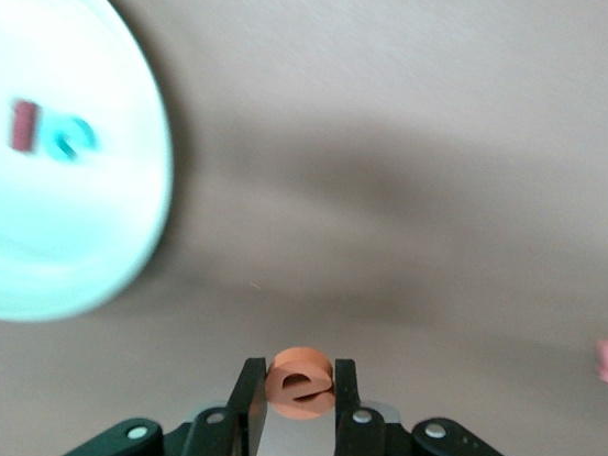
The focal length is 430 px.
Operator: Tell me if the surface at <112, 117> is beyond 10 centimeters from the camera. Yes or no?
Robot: Yes.
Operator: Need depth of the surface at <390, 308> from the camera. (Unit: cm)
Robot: About 24.3 centimeters.
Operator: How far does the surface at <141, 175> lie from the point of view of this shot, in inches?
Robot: That's 8.6 inches.
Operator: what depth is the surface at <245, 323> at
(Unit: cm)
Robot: Around 25.8 centimeters.
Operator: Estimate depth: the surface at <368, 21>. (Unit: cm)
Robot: I'd estimate 19.6 centimeters.
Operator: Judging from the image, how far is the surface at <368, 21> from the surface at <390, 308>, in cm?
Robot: About 15.2 centimeters, straight-line.
